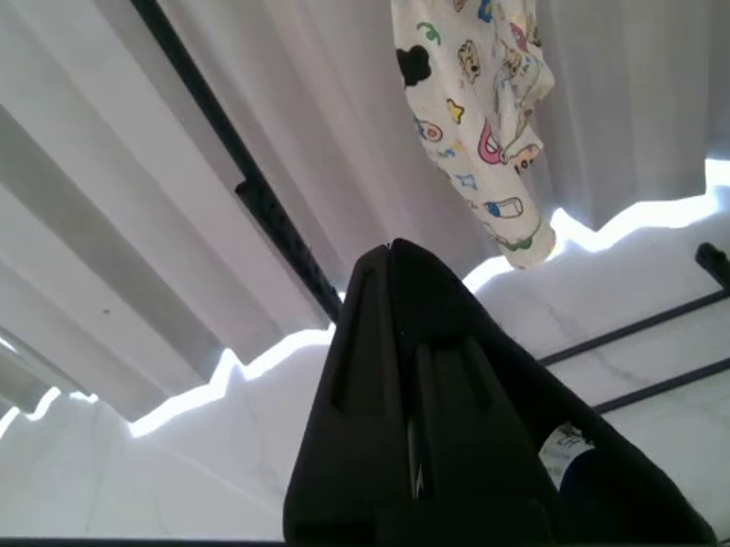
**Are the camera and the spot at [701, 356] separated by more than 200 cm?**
nope

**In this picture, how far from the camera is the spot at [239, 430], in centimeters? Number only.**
120.0

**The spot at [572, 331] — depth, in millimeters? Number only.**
1097

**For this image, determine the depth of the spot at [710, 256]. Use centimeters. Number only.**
103.5

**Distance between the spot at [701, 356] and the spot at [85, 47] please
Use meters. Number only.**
1.315

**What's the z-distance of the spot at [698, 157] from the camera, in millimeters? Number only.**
1234

